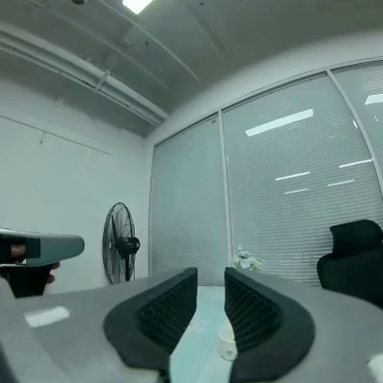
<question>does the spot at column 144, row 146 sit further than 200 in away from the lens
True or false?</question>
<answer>false</answer>
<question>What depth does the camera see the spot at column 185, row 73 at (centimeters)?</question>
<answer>I'd say 206.2 cm.</answer>
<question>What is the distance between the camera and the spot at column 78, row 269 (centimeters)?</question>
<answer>Roughly 130.2 cm.</answer>
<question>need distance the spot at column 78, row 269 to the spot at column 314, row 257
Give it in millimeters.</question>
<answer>Around 2075 mm.</answer>
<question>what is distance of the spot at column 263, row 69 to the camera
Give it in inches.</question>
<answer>46.5 in.</answer>
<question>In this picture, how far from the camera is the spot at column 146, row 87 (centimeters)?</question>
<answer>Its depth is about 226.7 cm.</answer>
